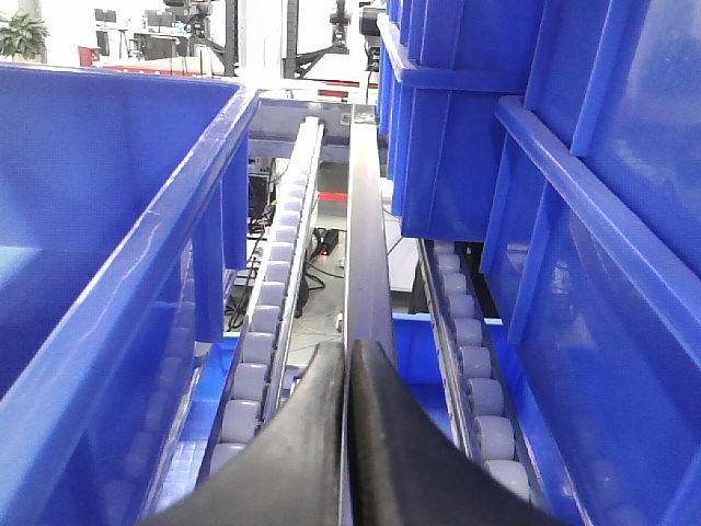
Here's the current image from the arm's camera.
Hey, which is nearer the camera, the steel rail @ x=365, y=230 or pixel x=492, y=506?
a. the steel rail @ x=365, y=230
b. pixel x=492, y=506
b
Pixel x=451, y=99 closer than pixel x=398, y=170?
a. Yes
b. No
a
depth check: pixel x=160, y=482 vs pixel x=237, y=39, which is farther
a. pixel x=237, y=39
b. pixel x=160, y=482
a
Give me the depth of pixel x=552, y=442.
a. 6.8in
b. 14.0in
b
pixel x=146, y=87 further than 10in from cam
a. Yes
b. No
a
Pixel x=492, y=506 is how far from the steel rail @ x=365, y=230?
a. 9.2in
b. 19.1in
b
